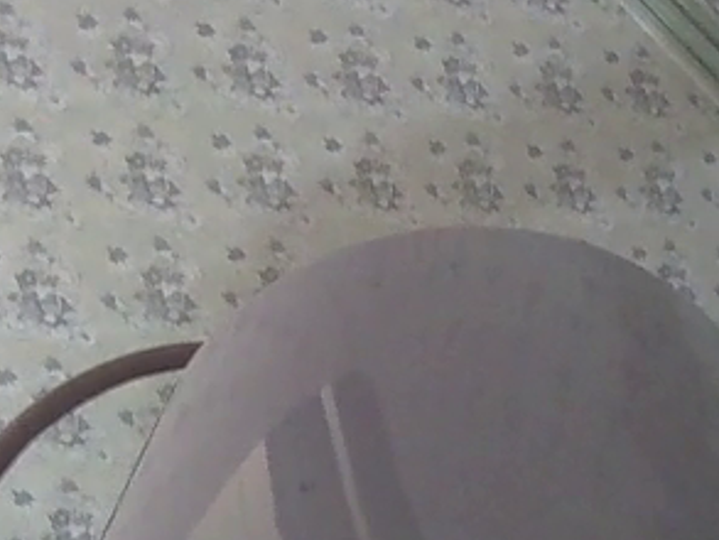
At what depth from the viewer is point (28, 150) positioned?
71.3 cm

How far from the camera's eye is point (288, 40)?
0.77 m

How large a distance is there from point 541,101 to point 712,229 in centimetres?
19.7

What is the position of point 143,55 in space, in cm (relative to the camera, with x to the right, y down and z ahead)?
(-16.1, -16.1, 73.8)

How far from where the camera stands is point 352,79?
774 mm

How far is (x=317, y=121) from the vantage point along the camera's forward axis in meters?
0.76

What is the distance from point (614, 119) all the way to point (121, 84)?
41.0 centimetres

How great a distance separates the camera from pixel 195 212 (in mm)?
736

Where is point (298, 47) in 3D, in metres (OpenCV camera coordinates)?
(-0.047, -0.174, 0.766)

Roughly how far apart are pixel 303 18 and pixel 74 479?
15.32 inches

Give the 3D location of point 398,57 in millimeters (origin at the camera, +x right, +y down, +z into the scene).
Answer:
(33, -172, 785)

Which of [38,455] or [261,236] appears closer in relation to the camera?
[38,455]

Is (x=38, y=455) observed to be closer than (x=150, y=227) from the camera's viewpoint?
Yes

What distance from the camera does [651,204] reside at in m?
0.83

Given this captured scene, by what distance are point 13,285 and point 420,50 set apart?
1.193ft

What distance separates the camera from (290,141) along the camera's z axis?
0.76m

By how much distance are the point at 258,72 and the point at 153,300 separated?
194 mm

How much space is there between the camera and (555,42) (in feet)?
2.69

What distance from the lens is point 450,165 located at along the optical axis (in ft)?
2.58
